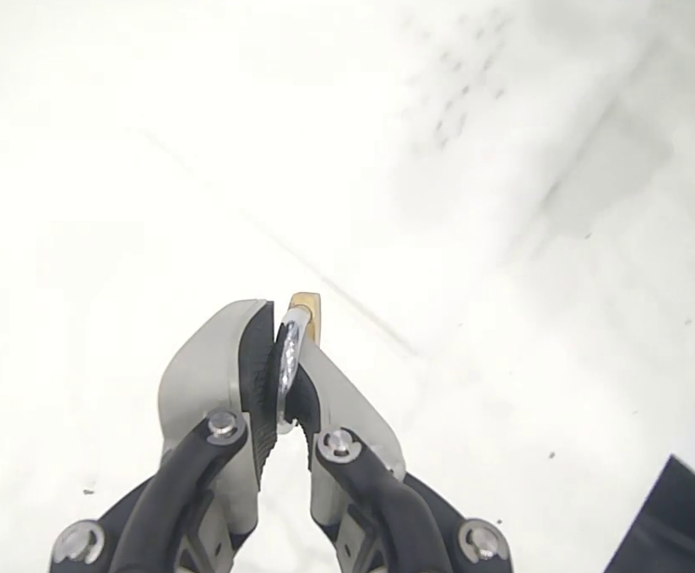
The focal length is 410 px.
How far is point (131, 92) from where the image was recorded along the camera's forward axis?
217 mm

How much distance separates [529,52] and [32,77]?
0.297m

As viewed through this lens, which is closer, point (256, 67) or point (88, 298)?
point (88, 298)

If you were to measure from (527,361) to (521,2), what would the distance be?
0.236 metres

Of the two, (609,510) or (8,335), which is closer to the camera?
(8,335)

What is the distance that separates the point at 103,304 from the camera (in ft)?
0.618

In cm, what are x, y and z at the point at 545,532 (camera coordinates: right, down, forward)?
(11.6, 14.1, 22.7)

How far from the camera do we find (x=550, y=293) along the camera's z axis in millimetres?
258

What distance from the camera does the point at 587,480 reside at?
0.790 ft

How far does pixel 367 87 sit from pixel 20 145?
19.3 cm

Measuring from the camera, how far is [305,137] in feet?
0.772

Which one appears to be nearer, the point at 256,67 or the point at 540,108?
the point at 256,67

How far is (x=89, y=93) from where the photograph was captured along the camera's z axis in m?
0.211

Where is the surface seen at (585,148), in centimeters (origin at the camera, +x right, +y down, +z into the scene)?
(15.1, -8.7, 28.6)

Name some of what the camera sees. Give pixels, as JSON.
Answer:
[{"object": "shackle", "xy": [287, 354]}]

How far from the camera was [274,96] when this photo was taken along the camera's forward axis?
23.7 centimetres

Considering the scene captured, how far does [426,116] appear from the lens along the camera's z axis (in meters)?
0.257

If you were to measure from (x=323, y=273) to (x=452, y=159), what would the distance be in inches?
4.11
